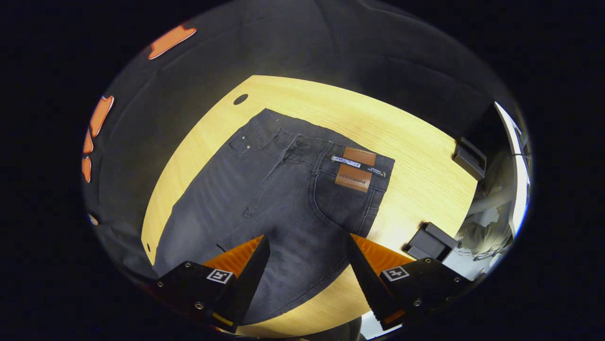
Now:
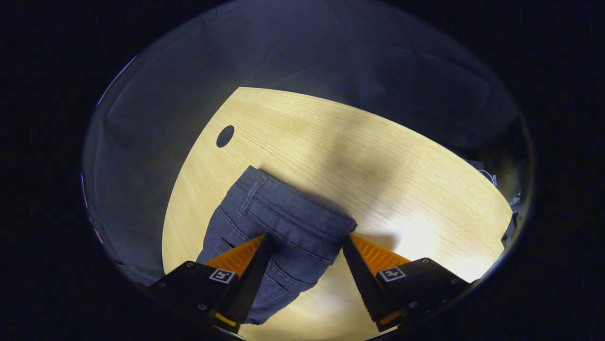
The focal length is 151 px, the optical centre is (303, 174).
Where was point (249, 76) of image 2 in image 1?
[261, 68]
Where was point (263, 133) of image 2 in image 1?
[269, 96]
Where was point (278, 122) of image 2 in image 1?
[278, 91]
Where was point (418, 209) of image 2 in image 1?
[347, 120]
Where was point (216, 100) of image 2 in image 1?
[236, 80]
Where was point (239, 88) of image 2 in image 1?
[253, 75]
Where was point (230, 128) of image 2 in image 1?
[245, 95]
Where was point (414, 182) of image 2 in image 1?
[345, 110]
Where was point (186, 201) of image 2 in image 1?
[198, 141]
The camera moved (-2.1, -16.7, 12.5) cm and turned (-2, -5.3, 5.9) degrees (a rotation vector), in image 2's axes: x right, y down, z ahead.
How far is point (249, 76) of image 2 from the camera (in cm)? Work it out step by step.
Match in image 1: (261, 68)
Lens distortion: too large to triangulate
Depth ~ 31.6 cm
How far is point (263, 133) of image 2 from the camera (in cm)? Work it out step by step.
Match in image 1: (269, 96)
Lens distortion: too large to triangulate
Depth ~ 22.1 cm
